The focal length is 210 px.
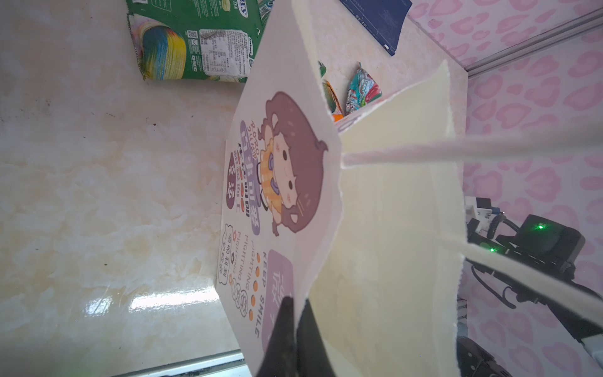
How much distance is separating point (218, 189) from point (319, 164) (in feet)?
0.858

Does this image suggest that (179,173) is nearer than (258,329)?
No

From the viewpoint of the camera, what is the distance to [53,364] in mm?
225

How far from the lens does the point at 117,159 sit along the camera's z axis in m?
0.254

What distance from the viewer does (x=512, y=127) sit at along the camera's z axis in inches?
25.39

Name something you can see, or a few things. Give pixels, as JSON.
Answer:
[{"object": "bag", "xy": [391, 228]}]

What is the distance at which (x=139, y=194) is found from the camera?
264 millimetres

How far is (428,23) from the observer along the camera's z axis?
0.599 m

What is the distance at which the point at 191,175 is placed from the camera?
11.53 inches

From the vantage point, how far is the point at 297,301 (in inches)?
3.31

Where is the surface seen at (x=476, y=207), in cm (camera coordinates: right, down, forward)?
(39.9, 3.9, 45.9)

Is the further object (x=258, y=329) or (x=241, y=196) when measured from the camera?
(x=241, y=196)

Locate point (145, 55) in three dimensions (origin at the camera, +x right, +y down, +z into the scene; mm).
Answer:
(-175, -146, 249)

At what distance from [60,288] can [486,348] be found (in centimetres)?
99.2

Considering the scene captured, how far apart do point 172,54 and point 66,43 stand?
4.25 inches

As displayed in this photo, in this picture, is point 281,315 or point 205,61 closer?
point 281,315

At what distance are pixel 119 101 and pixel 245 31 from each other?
18.3 cm

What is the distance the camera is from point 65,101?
23.2 centimetres
